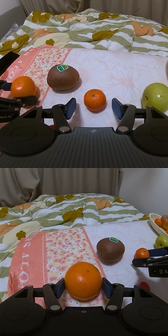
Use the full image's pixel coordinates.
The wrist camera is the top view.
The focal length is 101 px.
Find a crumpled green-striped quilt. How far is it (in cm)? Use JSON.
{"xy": [92, 28], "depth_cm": 70.3}
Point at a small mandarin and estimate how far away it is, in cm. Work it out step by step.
Location: (94, 99)
Edge pixels: (83, 100), (106, 100)
Span in pixels = 106 - 83 = 23 px
True span ≈ 3.6 cm
Depth = focal length × true span / span in pixels = 101 × 3.6 / 23 = 15.8 cm
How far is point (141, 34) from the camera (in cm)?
65.9
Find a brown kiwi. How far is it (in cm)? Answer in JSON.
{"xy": [62, 79], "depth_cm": 17.1}
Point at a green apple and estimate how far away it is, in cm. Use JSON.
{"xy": [157, 98], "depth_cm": 12.2}
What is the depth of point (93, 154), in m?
0.038
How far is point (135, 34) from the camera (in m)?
0.649
